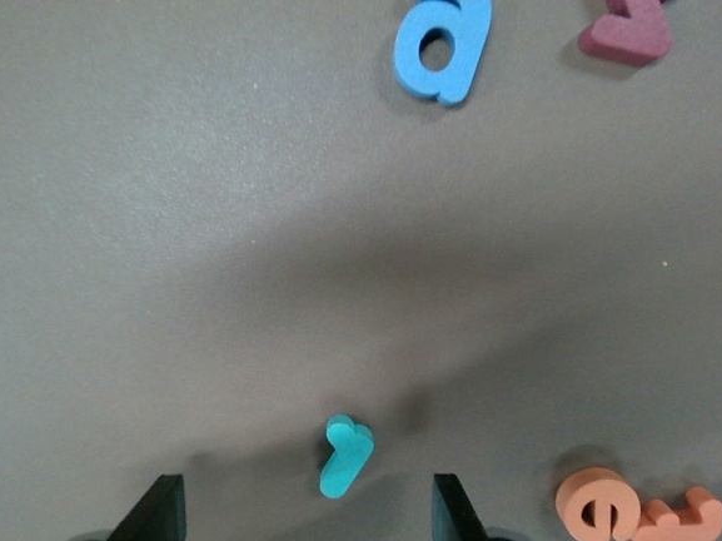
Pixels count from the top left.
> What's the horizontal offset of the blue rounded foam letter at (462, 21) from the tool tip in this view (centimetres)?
4.4 centimetres right
